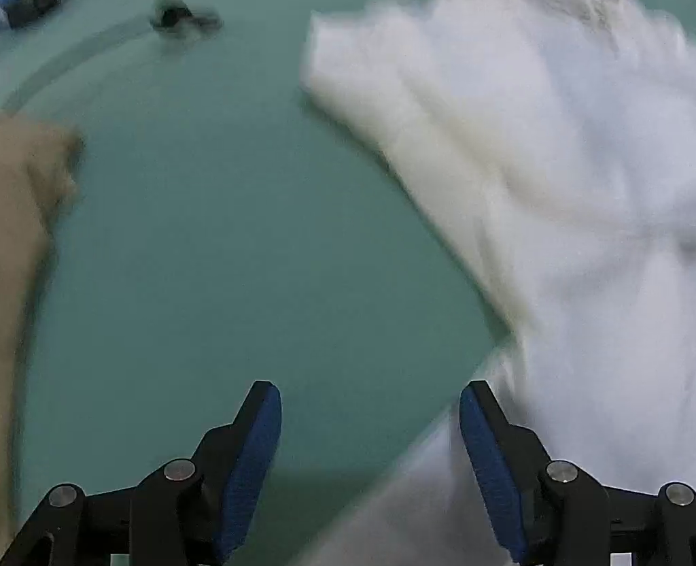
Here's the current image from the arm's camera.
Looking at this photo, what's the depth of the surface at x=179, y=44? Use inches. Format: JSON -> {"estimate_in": 8.7}
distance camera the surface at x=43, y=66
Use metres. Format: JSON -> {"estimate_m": 0.233}
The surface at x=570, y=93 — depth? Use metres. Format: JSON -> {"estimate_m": 0.179}
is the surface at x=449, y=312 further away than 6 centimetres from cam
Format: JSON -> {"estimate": true}
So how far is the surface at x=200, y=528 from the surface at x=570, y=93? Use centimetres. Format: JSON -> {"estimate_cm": 23.2}
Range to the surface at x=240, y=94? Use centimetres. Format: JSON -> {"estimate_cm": 19.0}
